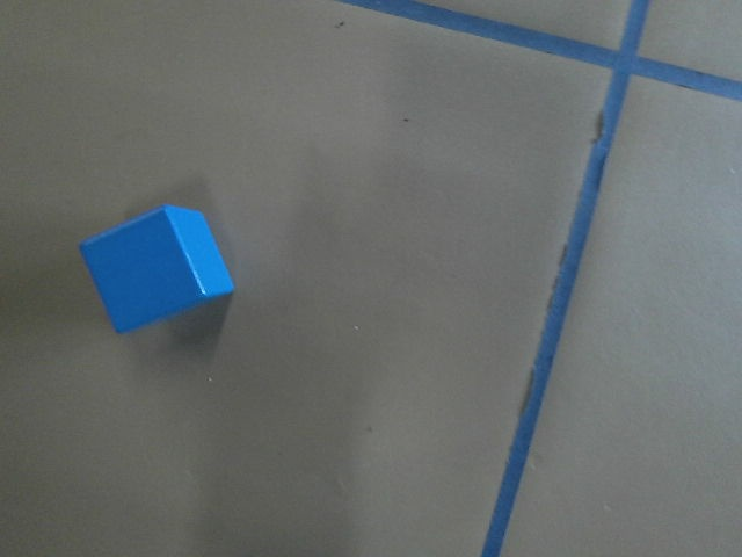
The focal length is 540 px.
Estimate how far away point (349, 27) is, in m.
0.303
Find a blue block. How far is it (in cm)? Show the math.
Location: (155, 266)
Edges: (99, 291), (214, 241)
Apparent span = sqrt((214 - 99)**2 + (291 - 241)**2) = 125 px
Physical span ~ 6.4 cm
Distance from the camera = focal length * physical span / apparent span = 540 * 6.4 / 125 = 27.6 cm
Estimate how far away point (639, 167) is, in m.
0.297
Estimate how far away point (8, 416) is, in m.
0.319
